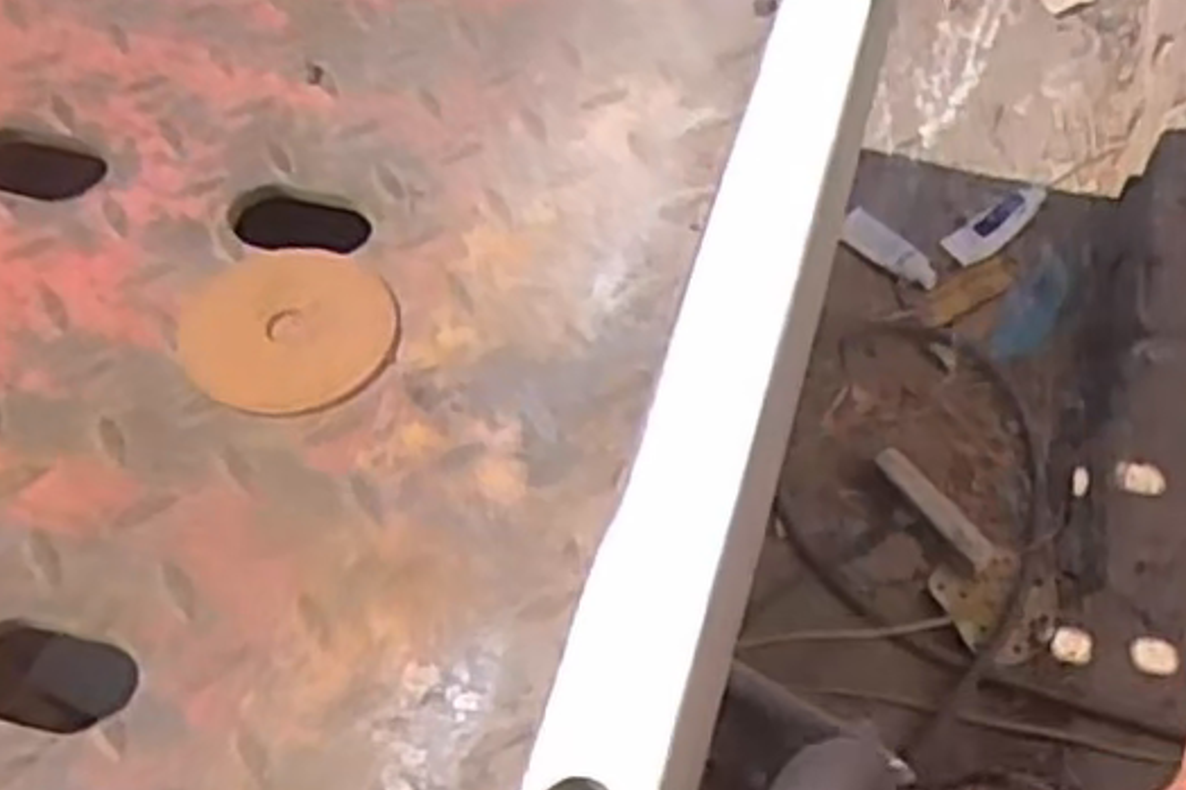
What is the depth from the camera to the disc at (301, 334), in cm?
51.9
